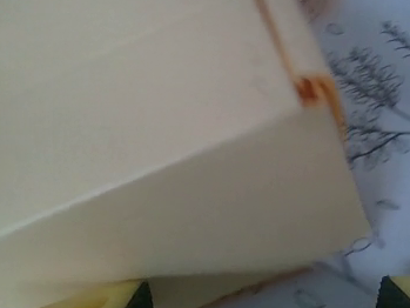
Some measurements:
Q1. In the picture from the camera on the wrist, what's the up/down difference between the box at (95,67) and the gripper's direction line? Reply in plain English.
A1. Move 45 mm up.

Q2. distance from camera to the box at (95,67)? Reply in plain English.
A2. Close to 86 mm.

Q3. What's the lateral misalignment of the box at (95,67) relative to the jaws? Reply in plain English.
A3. I'd say 32 mm left.

